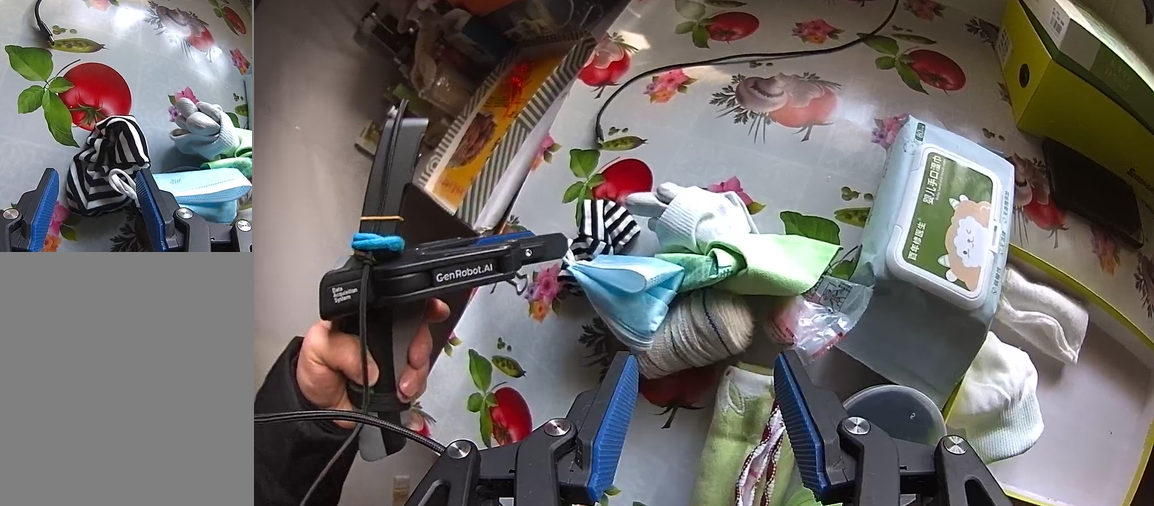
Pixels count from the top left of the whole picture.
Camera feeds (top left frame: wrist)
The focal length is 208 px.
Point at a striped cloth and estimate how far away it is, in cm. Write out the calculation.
Location: (109, 165)
Opposite edges: (86, 216), (133, 116)
Apparent size = sqrt((133 - 86)**2 + (216 - 116)**2) = 110 px
Actual size ~ 8.3 cm
Distance = focal length * actual size / apparent size = 208 * 8.3 / 110 = 15.7 cm
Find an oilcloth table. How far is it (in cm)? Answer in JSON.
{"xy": [131, 30], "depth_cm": 22.1}
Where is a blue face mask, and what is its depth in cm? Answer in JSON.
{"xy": [201, 192], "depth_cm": 12.5}
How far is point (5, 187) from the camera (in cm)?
15.2
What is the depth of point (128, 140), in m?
0.140
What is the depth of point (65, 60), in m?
0.191
